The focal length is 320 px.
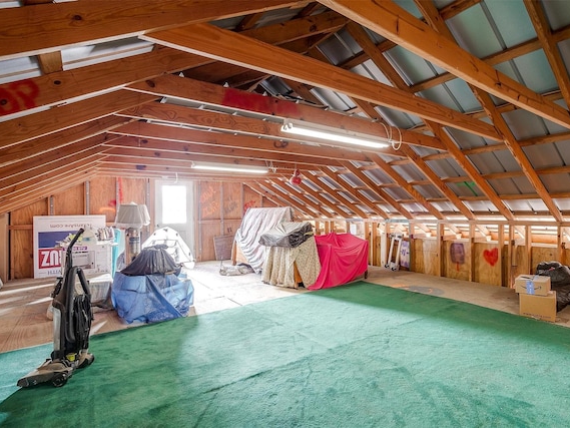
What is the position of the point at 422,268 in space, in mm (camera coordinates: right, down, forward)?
(3146, 1237, 7133)

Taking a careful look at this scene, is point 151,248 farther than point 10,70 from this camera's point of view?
Yes

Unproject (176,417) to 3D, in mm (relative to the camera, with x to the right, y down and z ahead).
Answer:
(-768, 1447, 2271)

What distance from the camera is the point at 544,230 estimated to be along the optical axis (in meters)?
5.87

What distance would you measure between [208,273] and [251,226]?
61.4 inches

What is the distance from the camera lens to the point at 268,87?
16.7 feet

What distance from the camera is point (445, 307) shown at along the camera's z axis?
4559mm

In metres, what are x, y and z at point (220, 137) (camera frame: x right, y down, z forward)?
(-0.93, -1.10, 4.60)

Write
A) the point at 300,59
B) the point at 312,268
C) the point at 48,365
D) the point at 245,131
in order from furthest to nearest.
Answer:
the point at 312,268 > the point at 245,131 > the point at 48,365 > the point at 300,59

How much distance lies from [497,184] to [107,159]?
6.51 metres

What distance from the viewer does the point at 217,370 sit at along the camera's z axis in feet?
9.61

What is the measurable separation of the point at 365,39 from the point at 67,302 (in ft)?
13.3

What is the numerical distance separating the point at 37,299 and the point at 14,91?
539 cm

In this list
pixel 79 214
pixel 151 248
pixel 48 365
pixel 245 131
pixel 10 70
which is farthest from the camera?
pixel 79 214

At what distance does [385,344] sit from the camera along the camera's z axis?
3.35 metres

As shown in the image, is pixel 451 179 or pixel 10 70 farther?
pixel 451 179

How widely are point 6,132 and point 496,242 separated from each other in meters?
7.14

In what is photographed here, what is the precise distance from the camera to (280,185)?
9.37 metres

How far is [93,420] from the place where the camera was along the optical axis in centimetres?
228

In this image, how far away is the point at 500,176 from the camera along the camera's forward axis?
473cm

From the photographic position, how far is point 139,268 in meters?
4.47

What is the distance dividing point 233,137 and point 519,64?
357cm
